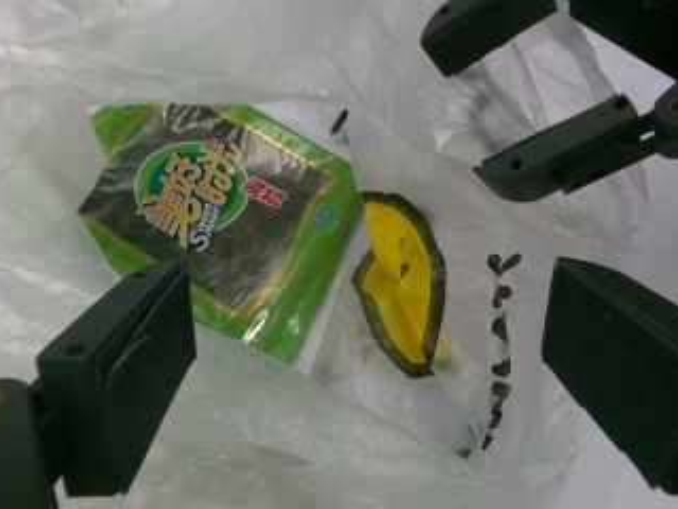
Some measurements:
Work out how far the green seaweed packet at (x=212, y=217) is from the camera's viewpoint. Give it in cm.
20.3 cm

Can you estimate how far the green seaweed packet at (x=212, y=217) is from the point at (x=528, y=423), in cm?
17.0 cm

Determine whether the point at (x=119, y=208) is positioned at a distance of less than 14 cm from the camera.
no

